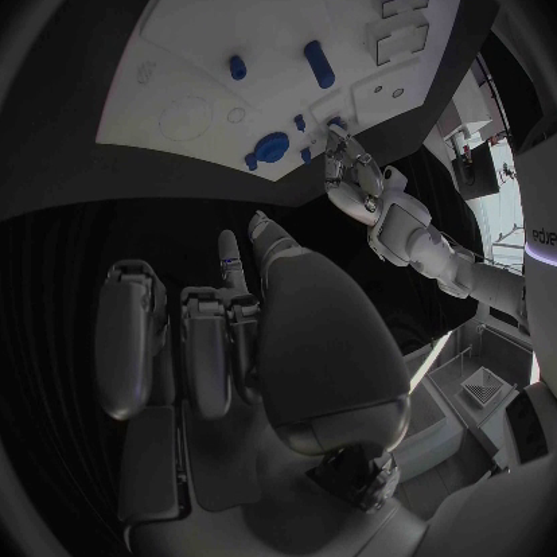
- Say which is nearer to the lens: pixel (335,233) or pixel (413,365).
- Pixel (335,233).
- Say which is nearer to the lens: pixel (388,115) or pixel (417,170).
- Pixel (388,115).
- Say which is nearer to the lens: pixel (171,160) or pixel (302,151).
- Pixel (171,160).
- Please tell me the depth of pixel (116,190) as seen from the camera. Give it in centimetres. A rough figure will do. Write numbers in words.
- Twenty centimetres.
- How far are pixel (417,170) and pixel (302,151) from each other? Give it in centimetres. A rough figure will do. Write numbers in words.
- One hundred thirty-four centimetres.
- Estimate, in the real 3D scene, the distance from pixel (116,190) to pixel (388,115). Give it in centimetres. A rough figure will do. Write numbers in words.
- Fifty centimetres.
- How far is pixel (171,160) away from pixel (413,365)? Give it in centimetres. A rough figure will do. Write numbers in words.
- Two hundred ninety centimetres.
